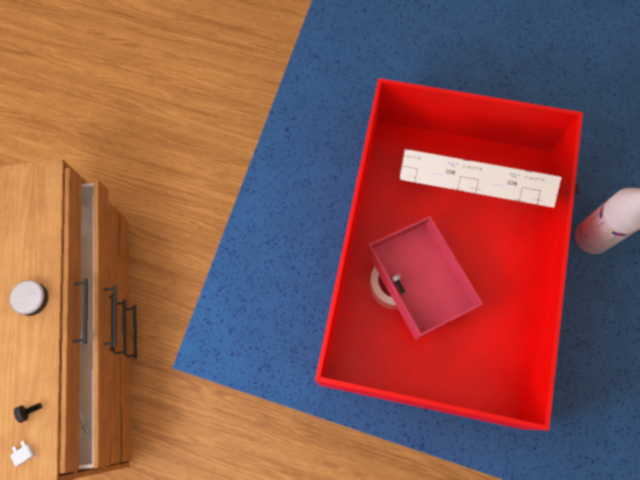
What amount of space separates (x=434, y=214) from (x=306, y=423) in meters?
0.906

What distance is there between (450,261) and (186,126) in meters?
1.307

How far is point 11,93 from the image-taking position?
7.465ft

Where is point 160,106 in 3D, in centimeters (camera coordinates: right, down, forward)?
(-58.0, -48.5, 223.6)

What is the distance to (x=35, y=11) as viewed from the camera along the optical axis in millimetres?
2372

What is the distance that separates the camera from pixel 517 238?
1294 millimetres

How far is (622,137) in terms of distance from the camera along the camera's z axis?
135.2 cm

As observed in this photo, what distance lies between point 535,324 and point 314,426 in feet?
3.025

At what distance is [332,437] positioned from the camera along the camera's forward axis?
1.892 meters

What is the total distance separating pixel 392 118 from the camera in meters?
1.356

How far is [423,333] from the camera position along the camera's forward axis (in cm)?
115.2

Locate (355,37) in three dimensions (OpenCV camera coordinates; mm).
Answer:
(84, -477, 1449)

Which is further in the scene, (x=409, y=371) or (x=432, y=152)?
(x=432, y=152)

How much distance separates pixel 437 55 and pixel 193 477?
140.1cm

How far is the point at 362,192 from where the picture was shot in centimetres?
133.6

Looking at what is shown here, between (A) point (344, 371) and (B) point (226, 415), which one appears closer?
(A) point (344, 371)

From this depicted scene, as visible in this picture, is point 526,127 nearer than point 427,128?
Yes

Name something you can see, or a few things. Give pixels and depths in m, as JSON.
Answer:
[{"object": "box", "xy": [480, 178], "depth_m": 1.119}]
